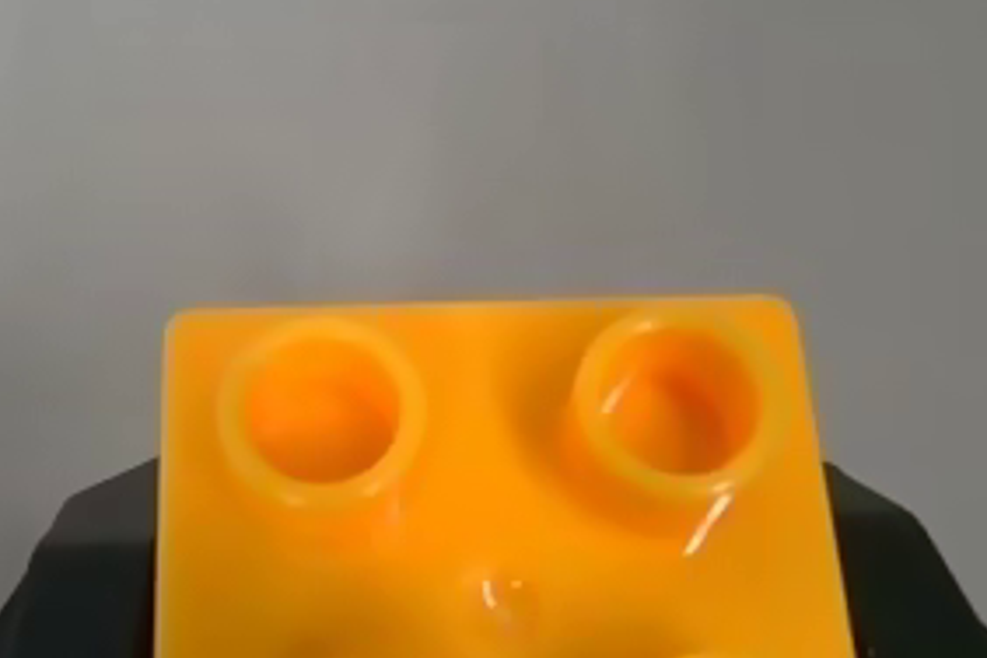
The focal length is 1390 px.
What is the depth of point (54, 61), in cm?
13.9
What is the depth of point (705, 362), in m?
0.073
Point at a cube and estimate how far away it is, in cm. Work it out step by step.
Position in the image: (498, 642)
Edges: (158, 648), (851, 638)
Apparent size = √((851 − 158)² + (648 − 638)²) = 693 px
Real size ≈ 3.4 cm
Depth = focal length × real size / apparent size = 1390 × 3.4 / 693 = 6.8 cm
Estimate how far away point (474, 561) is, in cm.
6.9
